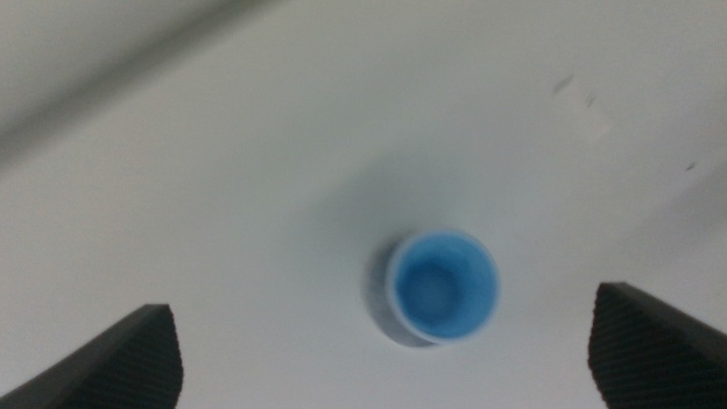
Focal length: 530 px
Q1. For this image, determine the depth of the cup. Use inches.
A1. 16 inches

